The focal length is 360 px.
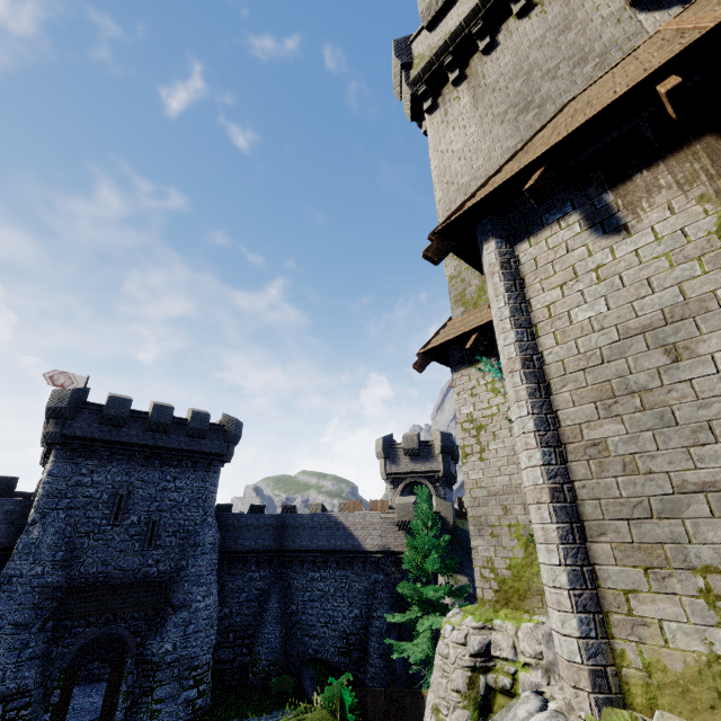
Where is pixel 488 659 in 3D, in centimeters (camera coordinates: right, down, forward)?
(219, 512, 617)

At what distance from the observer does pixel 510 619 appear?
21.1ft

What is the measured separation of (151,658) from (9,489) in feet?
48.6

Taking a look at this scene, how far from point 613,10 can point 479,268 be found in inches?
312

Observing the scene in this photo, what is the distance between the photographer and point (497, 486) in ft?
24.6

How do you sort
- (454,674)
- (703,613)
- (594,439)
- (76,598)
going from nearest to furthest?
(703,613) → (594,439) → (454,674) → (76,598)

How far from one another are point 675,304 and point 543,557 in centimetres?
282

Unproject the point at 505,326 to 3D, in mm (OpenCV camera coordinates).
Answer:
(1885, -448, 4695)

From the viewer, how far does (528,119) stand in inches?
377

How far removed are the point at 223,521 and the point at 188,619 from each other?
21.4 feet

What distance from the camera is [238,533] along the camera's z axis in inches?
1074

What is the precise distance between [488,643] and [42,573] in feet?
76.4

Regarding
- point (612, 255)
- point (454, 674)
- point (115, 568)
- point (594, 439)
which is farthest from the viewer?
point (115, 568)

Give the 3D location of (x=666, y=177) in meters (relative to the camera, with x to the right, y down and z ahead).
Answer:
(3.29, -1.97, 3.88)

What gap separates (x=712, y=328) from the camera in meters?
3.25

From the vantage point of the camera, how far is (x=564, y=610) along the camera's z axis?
3.37m

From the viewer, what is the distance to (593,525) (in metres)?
3.53

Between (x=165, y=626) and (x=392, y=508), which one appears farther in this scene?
(x=392, y=508)

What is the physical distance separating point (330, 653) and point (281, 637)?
3.67 m

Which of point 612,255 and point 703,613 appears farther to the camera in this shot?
point 612,255

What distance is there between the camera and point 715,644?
2.73 meters

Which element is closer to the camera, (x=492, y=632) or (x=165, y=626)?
(x=492, y=632)

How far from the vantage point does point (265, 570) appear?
27469 mm
